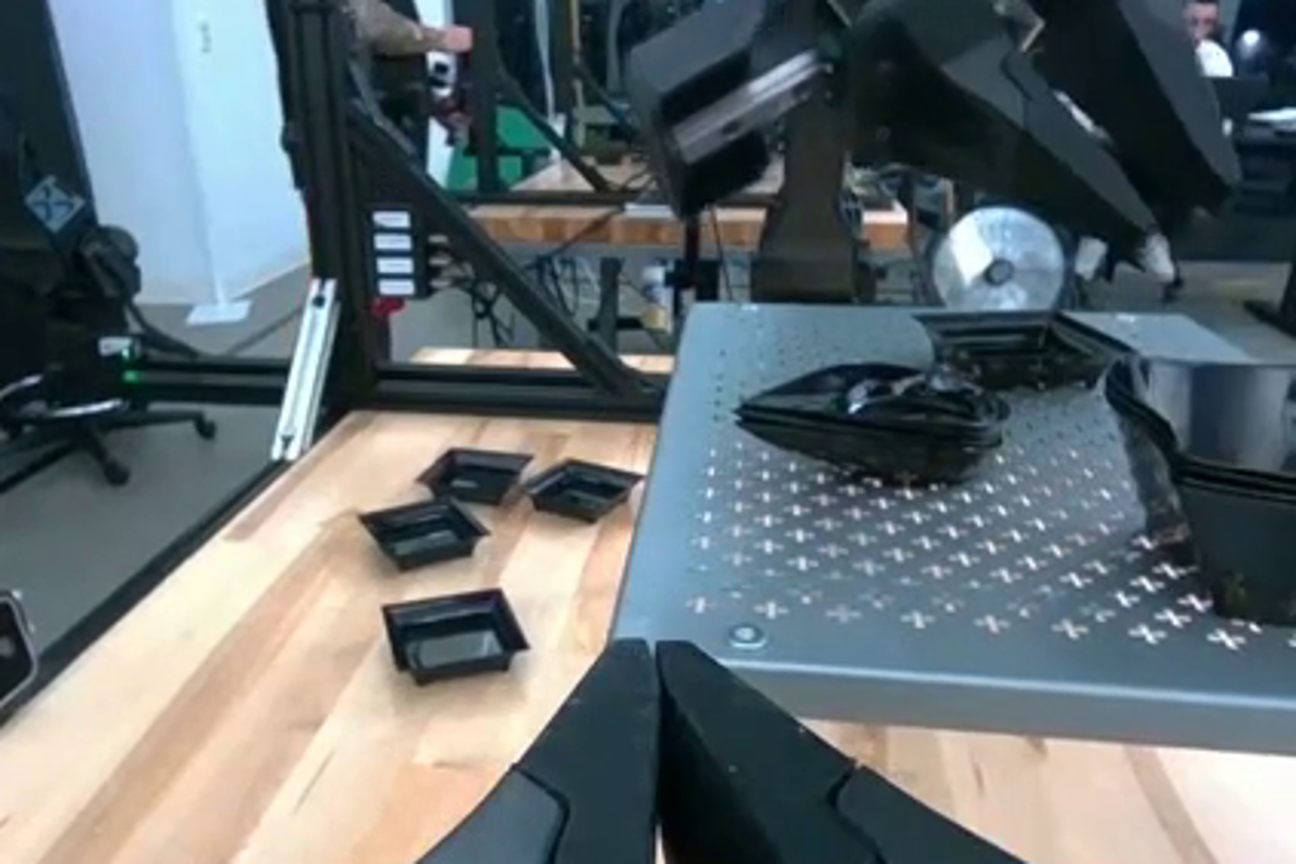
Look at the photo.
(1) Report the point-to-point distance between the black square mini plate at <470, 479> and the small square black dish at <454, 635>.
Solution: 195 mm
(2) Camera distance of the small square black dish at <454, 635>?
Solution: 480 mm
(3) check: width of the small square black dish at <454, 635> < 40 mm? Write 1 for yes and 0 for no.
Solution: 0
